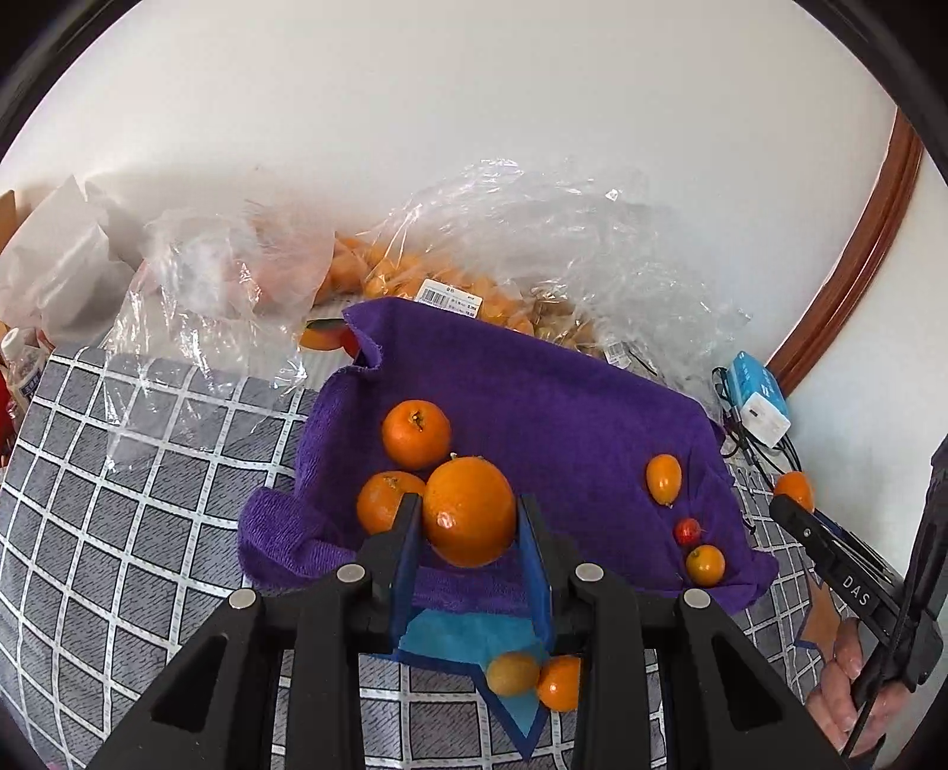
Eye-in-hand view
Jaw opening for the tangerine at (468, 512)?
0.029 meters or so.
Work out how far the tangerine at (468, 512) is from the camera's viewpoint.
The camera is 0.104 meters from the tangerine at (468, 512).
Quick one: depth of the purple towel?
It's about 0.290 meters away.
